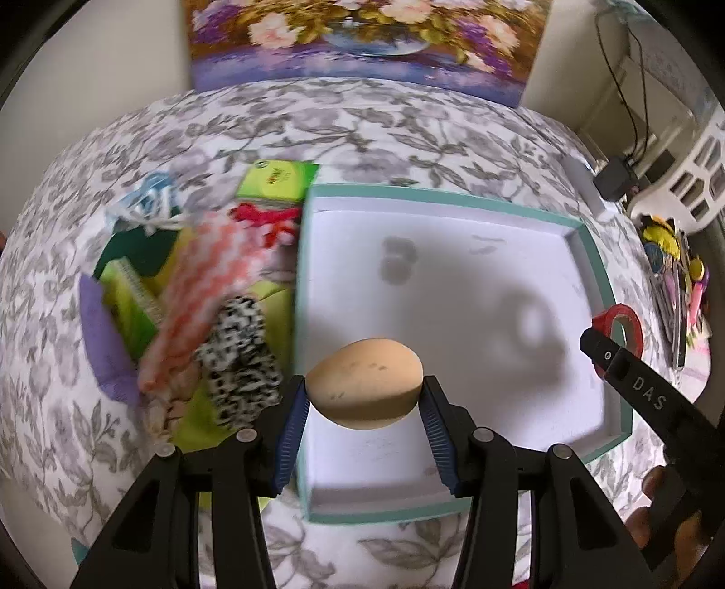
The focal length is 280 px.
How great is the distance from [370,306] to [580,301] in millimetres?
221

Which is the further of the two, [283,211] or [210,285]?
[283,211]

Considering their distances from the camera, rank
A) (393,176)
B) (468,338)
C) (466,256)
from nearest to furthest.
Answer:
(468,338) → (466,256) → (393,176)

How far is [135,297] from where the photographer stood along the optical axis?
13.5 cm

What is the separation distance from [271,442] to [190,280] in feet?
0.389

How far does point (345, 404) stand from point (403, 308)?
4.38 inches

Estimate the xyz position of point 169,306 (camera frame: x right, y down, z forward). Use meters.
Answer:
(-0.120, -0.003, 0.145)

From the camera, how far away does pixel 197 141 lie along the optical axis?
10.26 inches

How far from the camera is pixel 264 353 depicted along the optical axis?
6.35 inches

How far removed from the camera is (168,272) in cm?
16.0

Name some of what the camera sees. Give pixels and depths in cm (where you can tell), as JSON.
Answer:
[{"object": "purple cloth", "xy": [104, 345]}, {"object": "black-and-white spotted cloth", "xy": [240, 363], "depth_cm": 14.3}, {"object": "pink-and-white zigzag cloth", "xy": [200, 295], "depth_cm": 14.8}, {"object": "tan egg-shaped sponge", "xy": [365, 388], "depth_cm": 10.1}]

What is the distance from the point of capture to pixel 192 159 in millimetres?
238

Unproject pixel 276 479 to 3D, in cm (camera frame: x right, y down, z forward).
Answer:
(-2.3, 4.5, 6.3)

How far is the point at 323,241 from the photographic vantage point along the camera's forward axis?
215mm

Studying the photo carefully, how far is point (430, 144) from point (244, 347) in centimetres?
29.5

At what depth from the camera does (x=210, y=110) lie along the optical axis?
0.289 meters

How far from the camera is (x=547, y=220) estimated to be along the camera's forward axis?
9.08 inches

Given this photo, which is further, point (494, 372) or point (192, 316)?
point (494, 372)
